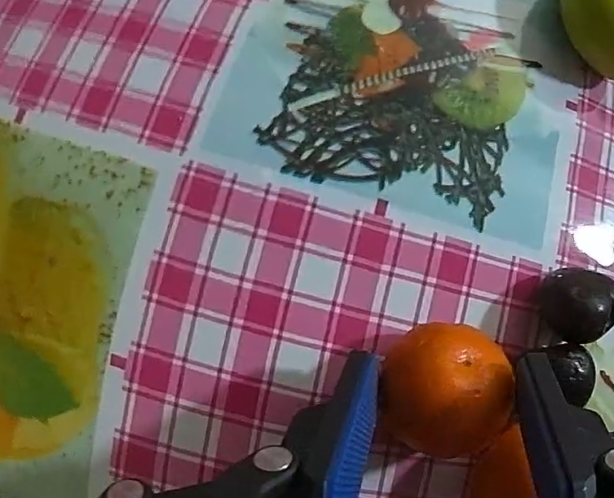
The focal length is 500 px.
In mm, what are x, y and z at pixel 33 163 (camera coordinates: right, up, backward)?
(-90, 25, -142)

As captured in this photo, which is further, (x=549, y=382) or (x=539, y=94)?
(x=539, y=94)

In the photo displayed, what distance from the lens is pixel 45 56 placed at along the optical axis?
0.480ft

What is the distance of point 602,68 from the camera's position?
0.489 feet

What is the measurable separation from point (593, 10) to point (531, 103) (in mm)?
42

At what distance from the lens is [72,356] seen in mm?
135

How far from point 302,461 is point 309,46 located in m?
0.12

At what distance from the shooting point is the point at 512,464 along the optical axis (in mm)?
115

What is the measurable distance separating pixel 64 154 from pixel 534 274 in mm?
156

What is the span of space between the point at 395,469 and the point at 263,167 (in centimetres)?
9.8

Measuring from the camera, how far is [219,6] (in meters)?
0.15

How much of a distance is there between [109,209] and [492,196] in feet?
0.39

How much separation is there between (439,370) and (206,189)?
3.26 inches

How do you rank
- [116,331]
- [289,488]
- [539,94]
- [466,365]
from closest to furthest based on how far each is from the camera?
[289,488]
[466,365]
[116,331]
[539,94]

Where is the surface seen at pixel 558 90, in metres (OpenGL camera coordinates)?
(0.090, 0.059, -0.160)

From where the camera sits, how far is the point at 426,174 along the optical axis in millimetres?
152

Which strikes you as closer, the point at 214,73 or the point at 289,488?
the point at 289,488

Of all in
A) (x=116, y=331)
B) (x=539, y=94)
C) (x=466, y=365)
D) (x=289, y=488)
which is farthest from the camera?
(x=539, y=94)

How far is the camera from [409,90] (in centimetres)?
15.5

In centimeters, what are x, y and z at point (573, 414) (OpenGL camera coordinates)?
(5.1, -3.4, -8.5)

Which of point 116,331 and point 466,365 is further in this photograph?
point 116,331

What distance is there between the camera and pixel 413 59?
0.16 m

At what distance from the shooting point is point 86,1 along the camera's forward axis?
0.493 ft
